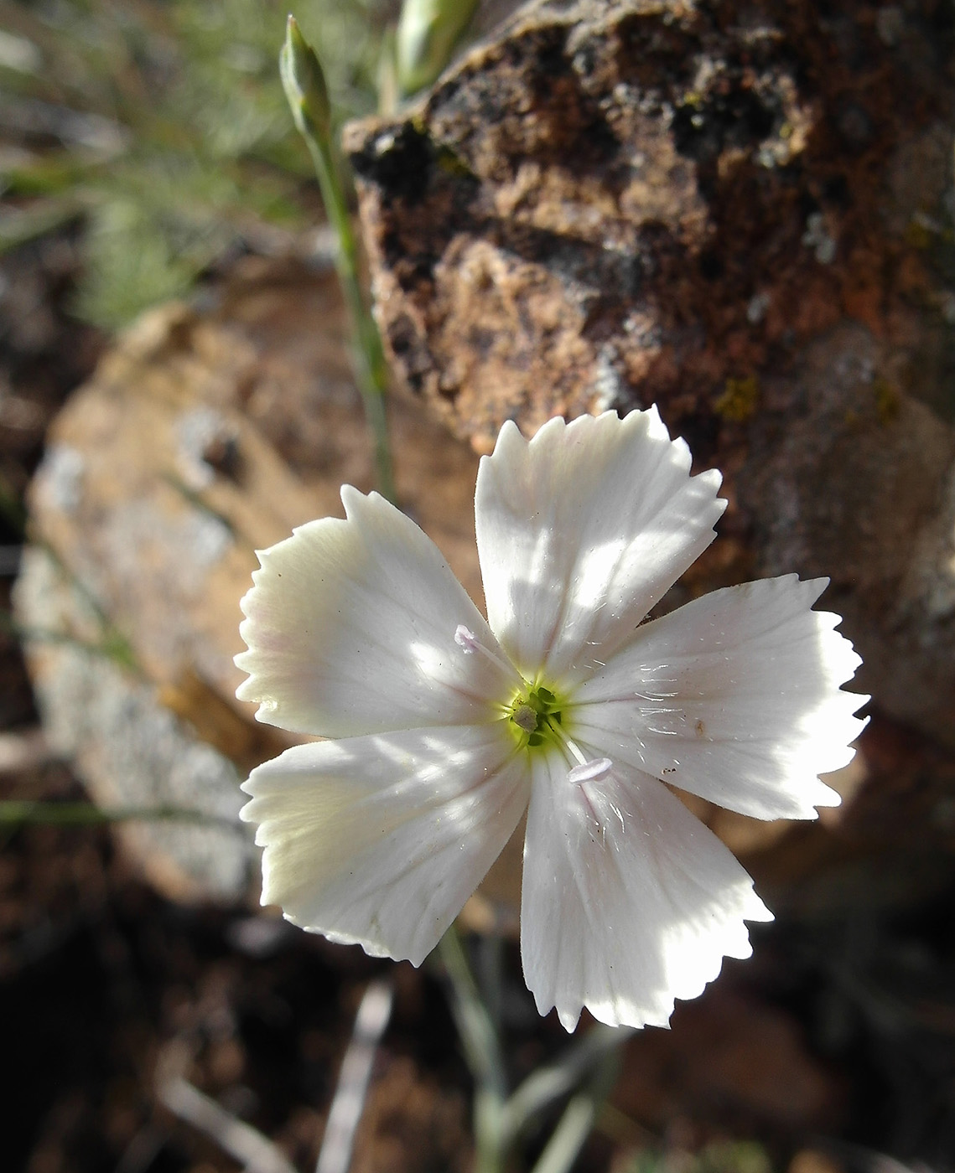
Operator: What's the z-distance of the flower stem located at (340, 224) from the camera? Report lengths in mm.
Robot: 77
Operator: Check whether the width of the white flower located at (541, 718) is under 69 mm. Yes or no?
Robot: yes
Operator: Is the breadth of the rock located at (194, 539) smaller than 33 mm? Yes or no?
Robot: no
